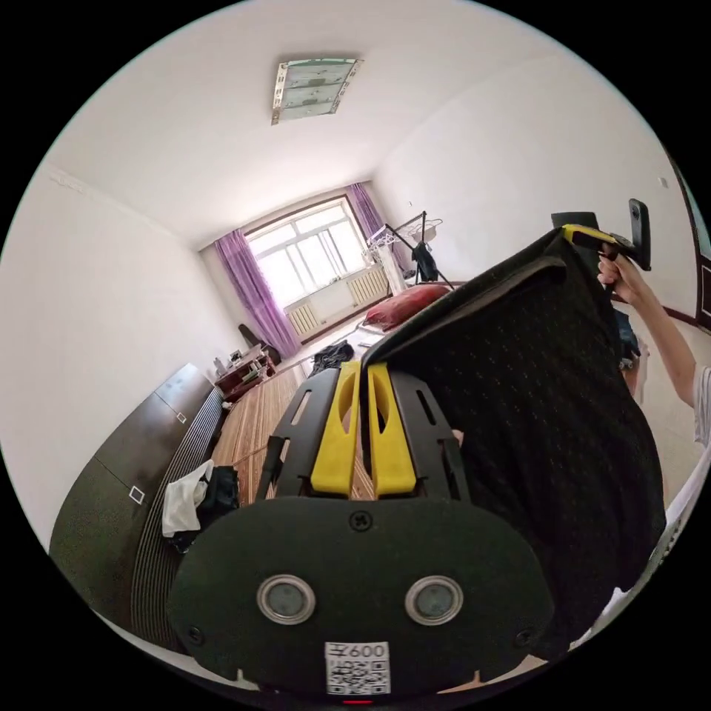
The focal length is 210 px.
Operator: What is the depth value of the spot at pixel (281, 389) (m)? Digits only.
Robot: 1.93
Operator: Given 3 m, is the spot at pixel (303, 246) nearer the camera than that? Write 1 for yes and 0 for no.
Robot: 0
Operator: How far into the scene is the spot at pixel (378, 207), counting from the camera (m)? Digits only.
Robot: 4.83
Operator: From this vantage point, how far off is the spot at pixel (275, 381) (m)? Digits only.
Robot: 2.18
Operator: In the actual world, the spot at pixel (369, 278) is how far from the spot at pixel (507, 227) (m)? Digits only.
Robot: 3.72
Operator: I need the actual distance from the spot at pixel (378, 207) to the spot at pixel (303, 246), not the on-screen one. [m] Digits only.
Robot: 2.37
